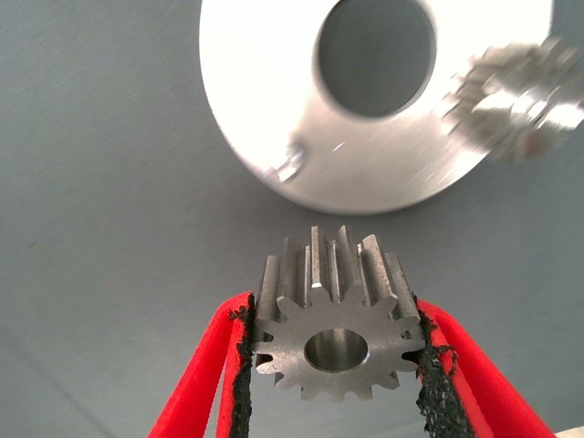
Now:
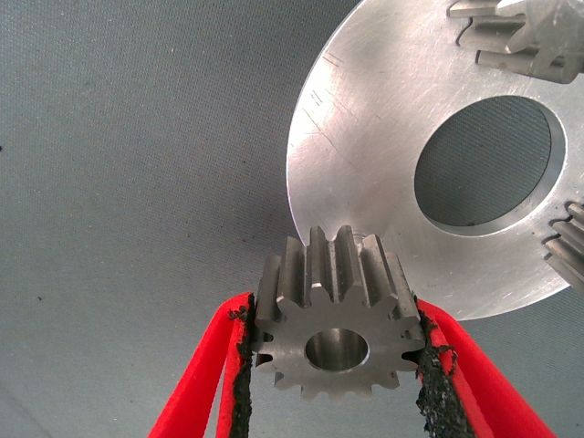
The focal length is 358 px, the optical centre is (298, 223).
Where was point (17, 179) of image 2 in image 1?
out of view
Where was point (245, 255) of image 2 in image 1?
[199, 169]
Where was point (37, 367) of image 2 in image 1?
[41, 312]
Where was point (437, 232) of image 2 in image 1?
[358, 119]
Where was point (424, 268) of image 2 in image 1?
[356, 158]
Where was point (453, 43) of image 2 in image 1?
out of view
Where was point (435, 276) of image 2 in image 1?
[368, 165]
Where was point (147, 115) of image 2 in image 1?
[94, 48]
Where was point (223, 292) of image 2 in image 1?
[188, 210]
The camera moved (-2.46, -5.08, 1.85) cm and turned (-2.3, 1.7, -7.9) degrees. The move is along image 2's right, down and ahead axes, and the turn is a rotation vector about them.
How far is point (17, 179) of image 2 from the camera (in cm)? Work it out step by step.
Same point in image 1: out of view, so can't triangulate
Depth by eye: about 12.8 cm
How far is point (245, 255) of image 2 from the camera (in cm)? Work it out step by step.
Same point in image 1: (199, 169)
Lens distortion: small
Corrected for the turn = (199, 169) rotated by (2.3, -1.7, 7.9) degrees = (196, 140)
Disparity in y = 140 - 255 = -115 px
Pixels from centre = 140 - 223 = -83 px
Depth = (focal length * move down - pixels from centre * move ahead) / disparity = (358 * (-5.08) - (-83) * 1.85) / (-115) = (-1818.64 - (-153.55)) / (-115) = -1665.09 / (-115) = 14.5 cm
